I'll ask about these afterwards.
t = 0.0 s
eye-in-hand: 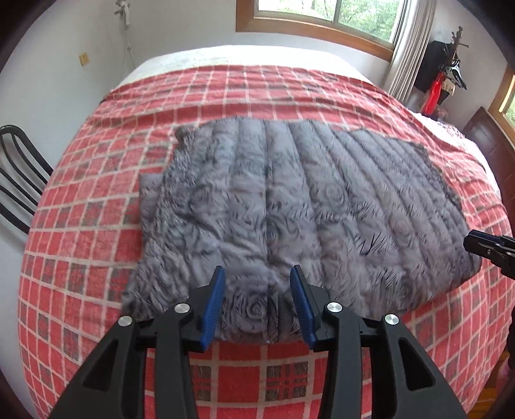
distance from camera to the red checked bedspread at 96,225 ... 22.2 cm.
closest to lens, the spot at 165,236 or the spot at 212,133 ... The spot at 165,236.
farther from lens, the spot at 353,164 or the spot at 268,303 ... The spot at 353,164.
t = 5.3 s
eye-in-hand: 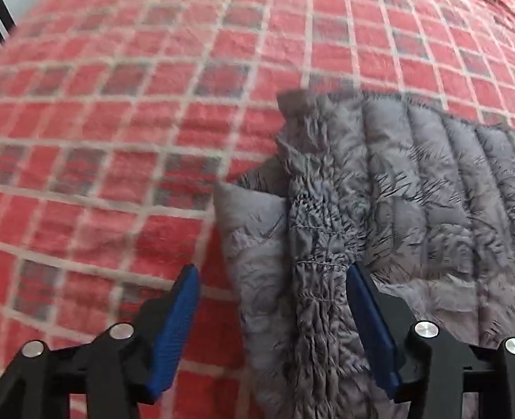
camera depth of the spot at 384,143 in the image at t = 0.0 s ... 24.7 cm.
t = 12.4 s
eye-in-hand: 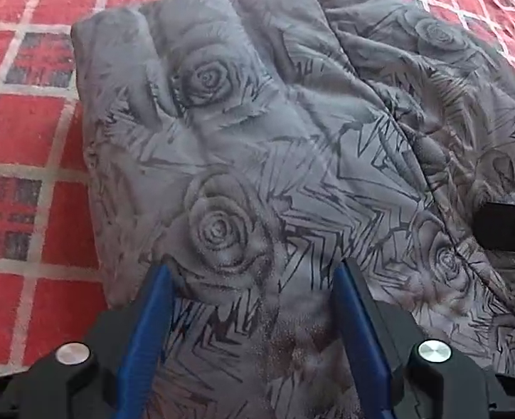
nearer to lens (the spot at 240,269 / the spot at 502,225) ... The spot at 240,269.
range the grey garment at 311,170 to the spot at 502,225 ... 7.8 cm.
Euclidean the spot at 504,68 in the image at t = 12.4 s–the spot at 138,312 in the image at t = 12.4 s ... 18.1 cm.
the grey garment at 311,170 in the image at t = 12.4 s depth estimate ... 13.5 cm.
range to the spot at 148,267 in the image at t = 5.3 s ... 20.2 cm.
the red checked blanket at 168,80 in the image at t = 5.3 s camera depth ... 26.5 cm.
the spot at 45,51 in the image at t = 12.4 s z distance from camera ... 23.2 cm.
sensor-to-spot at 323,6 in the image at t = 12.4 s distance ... 16.7 cm.
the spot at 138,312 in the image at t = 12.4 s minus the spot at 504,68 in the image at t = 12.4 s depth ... -7.7 cm.
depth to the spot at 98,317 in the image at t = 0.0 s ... 16.4 cm.
